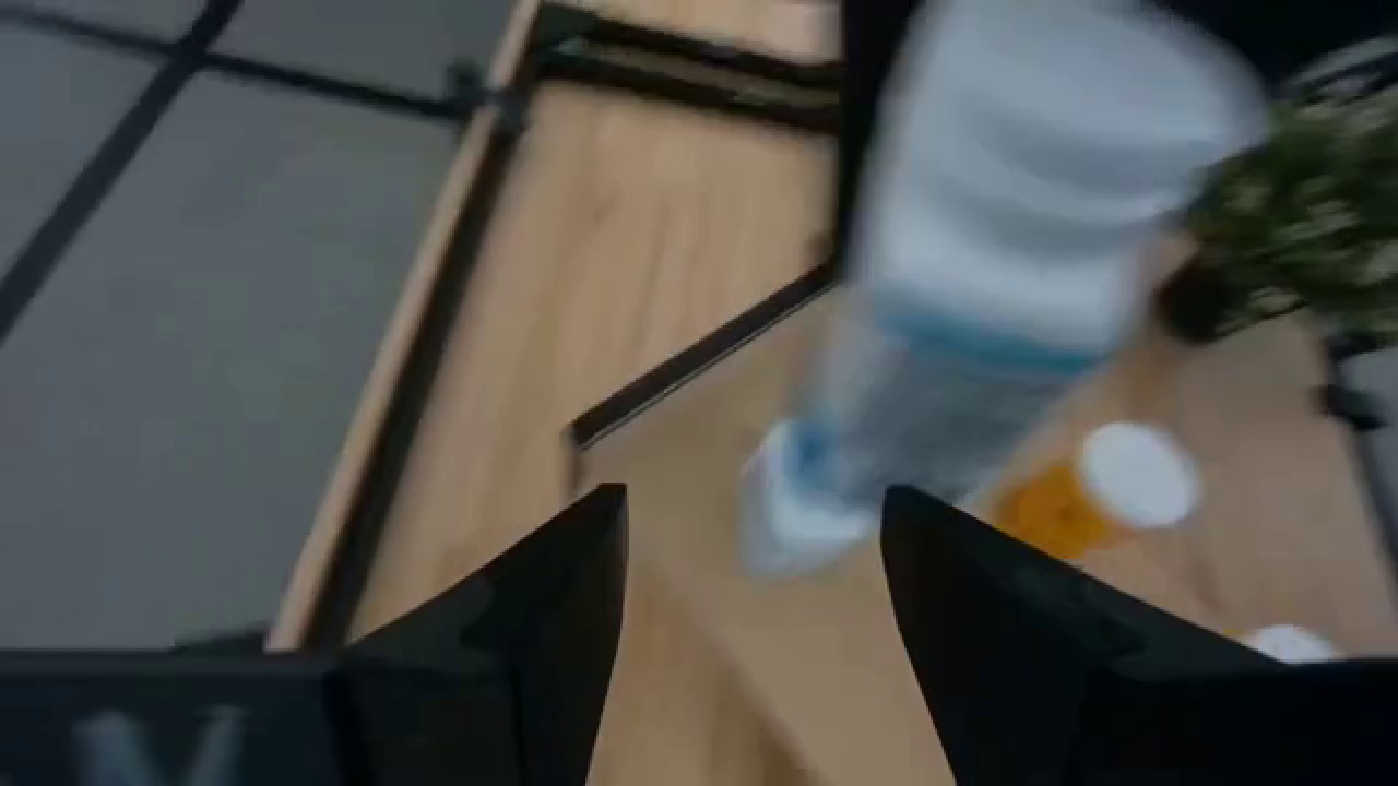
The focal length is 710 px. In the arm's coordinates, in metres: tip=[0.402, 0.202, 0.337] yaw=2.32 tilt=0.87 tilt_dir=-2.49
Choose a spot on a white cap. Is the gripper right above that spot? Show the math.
White cap: pixel (1139, 472)
Going straight down, the gripper lands at: (660, 725)
Gap right in the image ≈ 0.178 m
Gap up in the image ≈ 0.074 m
Image right, in the arm's axes = (cos(yaw), sin(yaw)) = (cos(2.32), sin(2.32)) = (-0.681, 0.732)
Image up, in the arm's axes = (-sin(yaw), cos(yaw)) = (-0.732, -0.681)
Move = gap right × image right + gap up × image up = 0.178 × (-0.681, 0.732) + 0.074 × (-0.732, -0.681) = (-0.175, 0.080) m
Target = tip + move = (0.402, 0.202) + (-0.175, 0.080) = (0.227, 0.282) m
Distance to move = √((-0.175)² + 0.080²) = 0.192 m
Lined up (within 0.02 m)? 0.192 ≥ 0.02, so no
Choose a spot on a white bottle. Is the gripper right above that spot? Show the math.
White bottle: pixel (1071, 105)
Going straight down, the gripper lands at: (660, 725)
Gap right in the image ≈ 0.031 m
Gap up in the image ≈ 0.036 m
Image right, in the arm's axes = (cos(yaw), sin(yaw)) = (cos(2.32), sin(2.32)) = (-0.681, 0.732)
Image up, in the arm's axes = (-sin(yaw), cos(yaw)) = (-0.732, -0.681)
Move = gap right × image right + gap up × image up = 0.031 × (-0.681, 0.732) + 0.036 × (-0.732, -0.681) = (-0.047, -0.002) m
Target = tip + move = (0.402, 0.202) + (-0.047, -0.002) = (0.355, 0.200) m
Distance to move = √((-0.047)² + (-0.002)²) = 0.047 m
Lined up (within 0.02 m)? 0.047 ≥ 0.02, so no
